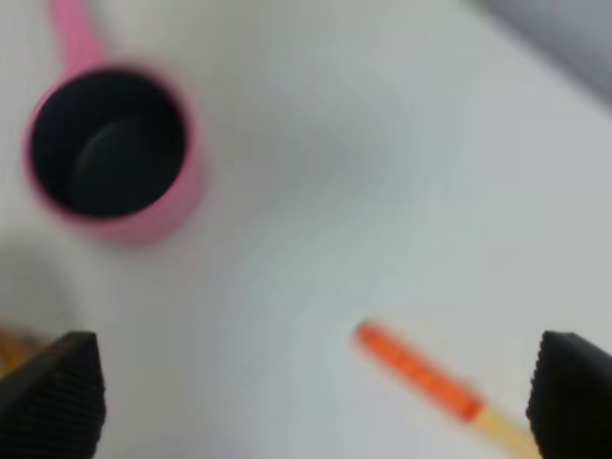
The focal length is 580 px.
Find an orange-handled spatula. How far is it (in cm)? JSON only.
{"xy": [421, 374], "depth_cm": 32.0}
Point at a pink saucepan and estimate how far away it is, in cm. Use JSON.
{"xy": [110, 153], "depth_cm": 34.4}
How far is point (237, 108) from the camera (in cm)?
36.0
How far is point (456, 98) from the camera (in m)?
0.362
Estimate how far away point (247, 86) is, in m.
0.364
